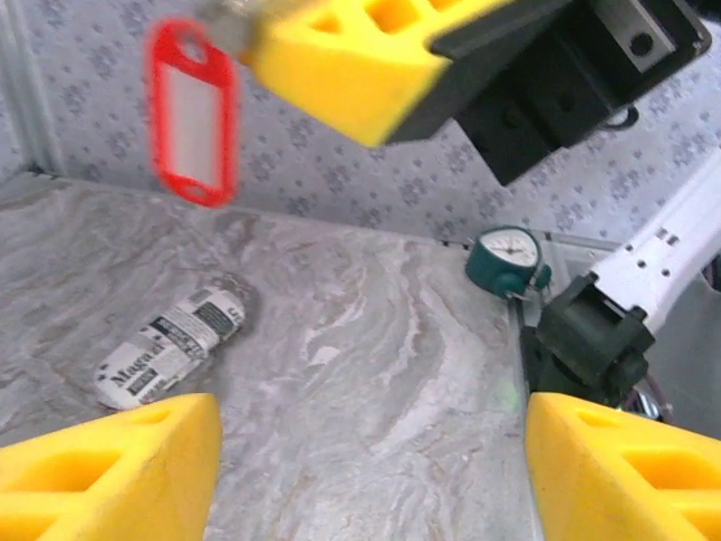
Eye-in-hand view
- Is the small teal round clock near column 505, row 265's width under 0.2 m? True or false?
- True.
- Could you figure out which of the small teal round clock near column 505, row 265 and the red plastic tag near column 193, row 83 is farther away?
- The small teal round clock.
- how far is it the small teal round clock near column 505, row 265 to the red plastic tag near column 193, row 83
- Around 547 mm.
